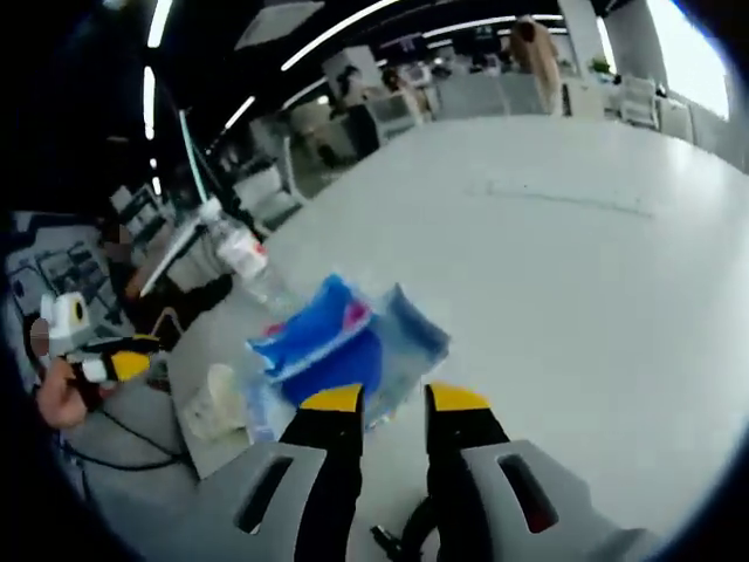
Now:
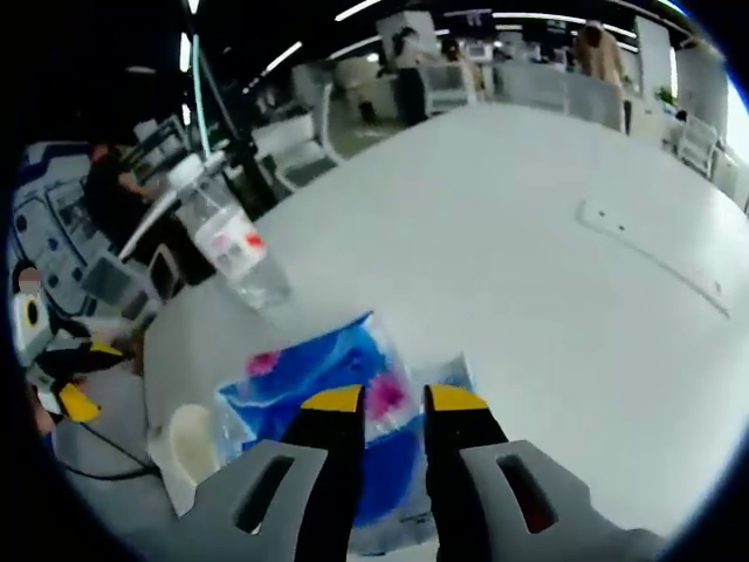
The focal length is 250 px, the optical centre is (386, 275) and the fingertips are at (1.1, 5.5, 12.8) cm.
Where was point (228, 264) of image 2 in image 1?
[244, 267]
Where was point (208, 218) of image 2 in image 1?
[228, 237]
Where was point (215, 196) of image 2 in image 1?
[230, 222]
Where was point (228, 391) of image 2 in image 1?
[254, 339]
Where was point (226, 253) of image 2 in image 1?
[242, 259]
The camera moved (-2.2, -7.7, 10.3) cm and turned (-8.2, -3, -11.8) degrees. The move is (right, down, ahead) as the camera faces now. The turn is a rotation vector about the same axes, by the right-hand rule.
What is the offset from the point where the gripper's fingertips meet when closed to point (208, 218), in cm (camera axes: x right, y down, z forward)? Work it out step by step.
In image 1: (228, 237)
Lens distortion: too large to triangulate
Depth ≈ 16.1 cm
Right of the camera ≈ -14.4 cm
Down from the camera ≈ -4.6 cm
From the fingertips = (right, down, depth) - fingertips = (-14.4, -4.6, 16.1) - (1.1, 5.5, 12.8) = (-15.5, -10.1, 3.3) cm
Between the fingers? no
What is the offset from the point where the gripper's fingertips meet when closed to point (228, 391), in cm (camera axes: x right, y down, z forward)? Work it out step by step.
In image 1: (254, 339)
Lens distortion: too large to triangulate
Depth ≈ 14.1 cm
Right of the camera ≈ -11.5 cm
Down from the camera ≈ 8.5 cm
From the fingertips = (right, down, depth) - fingertips = (-11.5, 8.5, 14.1) - (1.1, 5.5, 12.8) = (-12.6, 3.0, 1.3) cm
Between the fingers? no
